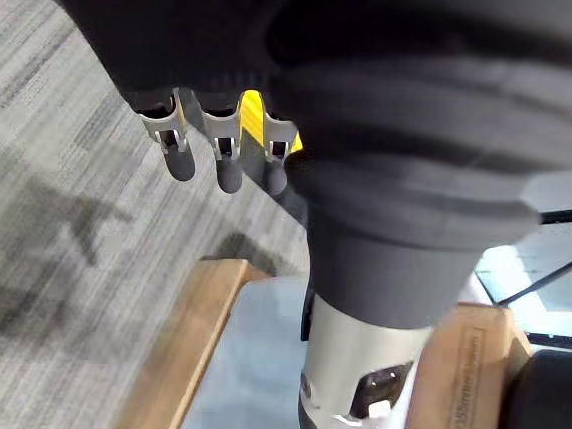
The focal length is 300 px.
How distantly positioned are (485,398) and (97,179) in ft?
2.02

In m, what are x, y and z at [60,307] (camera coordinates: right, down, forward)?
(-0.367, 0.152, 0.488)

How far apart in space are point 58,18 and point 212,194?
397 mm

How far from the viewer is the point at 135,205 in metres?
0.58

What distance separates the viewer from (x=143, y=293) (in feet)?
1.87

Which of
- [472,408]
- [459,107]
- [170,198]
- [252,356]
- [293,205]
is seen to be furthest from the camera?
[293,205]

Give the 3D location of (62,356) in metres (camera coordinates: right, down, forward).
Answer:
(-0.363, 0.230, 0.482)

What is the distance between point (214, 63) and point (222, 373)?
1.497ft

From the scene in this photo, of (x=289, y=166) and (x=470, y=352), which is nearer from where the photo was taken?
(x=289, y=166)

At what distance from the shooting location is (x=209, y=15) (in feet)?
0.20

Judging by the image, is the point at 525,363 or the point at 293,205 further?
the point at 293,205

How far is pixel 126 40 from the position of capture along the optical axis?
7.2 centimetres

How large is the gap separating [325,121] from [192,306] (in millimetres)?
620

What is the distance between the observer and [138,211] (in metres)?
0.58

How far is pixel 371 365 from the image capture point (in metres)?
0.06

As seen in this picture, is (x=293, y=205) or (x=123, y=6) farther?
(x=293, y=205)

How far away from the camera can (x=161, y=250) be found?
60.2 centimetres

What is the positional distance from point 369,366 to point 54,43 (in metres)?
0.69

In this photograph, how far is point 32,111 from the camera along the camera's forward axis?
0.49 m

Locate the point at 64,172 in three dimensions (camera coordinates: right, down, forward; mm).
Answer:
(-370, -69, 513)

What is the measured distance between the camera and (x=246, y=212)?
0.75 m

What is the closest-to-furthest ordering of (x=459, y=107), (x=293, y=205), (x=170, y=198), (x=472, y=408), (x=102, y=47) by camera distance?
1. (x=459, y=107)
2. (x=102, y=47)
3. (x=472, y=408)
4. (x=170, y=198)
5. (x=293, y=205)

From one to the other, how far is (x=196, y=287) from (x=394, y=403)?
61.1 cm
